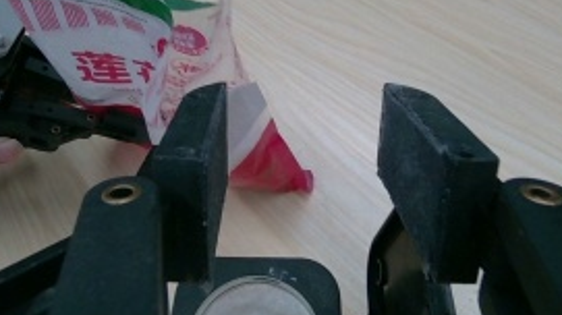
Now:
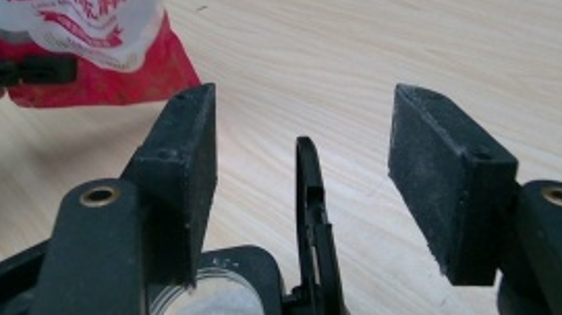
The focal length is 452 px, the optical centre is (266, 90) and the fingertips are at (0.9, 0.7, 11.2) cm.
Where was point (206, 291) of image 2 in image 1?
[250, 293]
